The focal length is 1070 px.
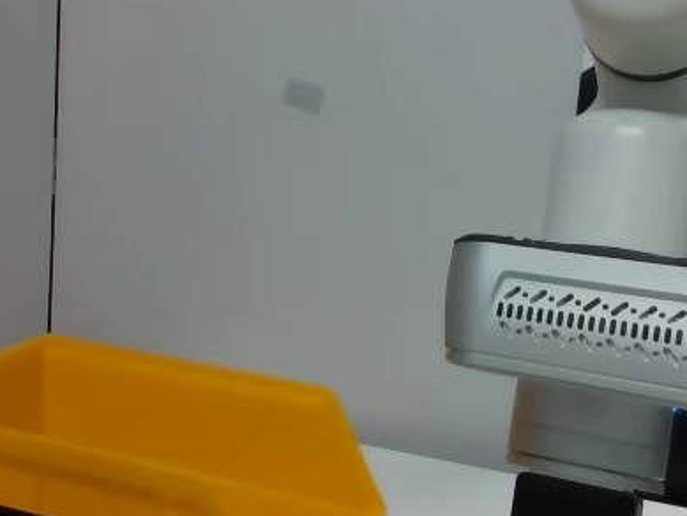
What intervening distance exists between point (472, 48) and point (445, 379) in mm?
251

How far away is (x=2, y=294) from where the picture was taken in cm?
77.0

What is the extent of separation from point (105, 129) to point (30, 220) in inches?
3.59

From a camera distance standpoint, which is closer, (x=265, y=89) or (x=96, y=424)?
(x=96, y=424)

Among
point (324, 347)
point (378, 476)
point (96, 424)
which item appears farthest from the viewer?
point (324, 347)

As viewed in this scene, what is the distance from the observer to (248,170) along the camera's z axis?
2.708ft

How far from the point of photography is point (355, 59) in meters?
0.795

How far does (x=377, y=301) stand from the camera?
82.9 centimetres

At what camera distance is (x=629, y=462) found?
39.7 cm

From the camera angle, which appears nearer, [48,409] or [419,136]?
[48,409]

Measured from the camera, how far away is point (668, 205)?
41.6cm

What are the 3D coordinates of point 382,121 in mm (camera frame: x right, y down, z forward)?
(29, -102, 801)

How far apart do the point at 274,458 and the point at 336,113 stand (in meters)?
0.319

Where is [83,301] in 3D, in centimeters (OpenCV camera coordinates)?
(-21.0, 3.5, 86.6)

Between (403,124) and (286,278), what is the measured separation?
0.494 feet

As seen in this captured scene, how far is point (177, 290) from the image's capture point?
2.799 ft

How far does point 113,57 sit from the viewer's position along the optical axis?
2.698ft

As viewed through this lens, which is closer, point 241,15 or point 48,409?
point 48,409

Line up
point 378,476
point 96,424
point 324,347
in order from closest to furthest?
point 96,424
point 378,476
point 324,347

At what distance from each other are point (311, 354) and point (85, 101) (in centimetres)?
26.5

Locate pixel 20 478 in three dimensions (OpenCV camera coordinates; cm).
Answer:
(-14.3, 9.7, 47.5)

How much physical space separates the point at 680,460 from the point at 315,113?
115.2cm

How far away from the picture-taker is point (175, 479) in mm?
441
